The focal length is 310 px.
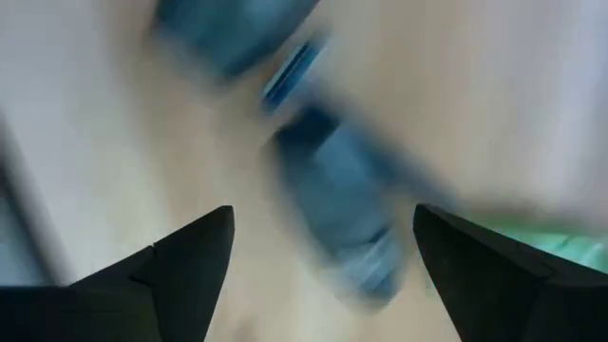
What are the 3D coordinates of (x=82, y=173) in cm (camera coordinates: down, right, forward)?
(0.2, -11.1, 15.5)

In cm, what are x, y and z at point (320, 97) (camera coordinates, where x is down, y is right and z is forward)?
(-3.3, 0.9, 14.3)

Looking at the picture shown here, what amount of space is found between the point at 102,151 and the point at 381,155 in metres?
0.138

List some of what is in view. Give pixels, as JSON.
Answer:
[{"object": "grey tube", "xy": [343, 218]}]

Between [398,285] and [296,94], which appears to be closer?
[296,94]

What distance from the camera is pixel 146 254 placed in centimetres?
7.0

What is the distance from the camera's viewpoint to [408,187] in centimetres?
16.1

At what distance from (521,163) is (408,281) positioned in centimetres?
9.0

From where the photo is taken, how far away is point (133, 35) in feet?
0.433

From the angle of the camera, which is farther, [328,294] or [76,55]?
[328,294]

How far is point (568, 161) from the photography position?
0.157m

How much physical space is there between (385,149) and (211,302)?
10.5cm

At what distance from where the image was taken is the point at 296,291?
186mm

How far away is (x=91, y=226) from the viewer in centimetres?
16.7

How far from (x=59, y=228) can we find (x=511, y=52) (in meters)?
0.243

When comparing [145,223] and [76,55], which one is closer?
[76,55]

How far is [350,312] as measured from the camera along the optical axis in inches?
7.58

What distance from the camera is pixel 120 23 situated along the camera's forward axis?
0.130 metres
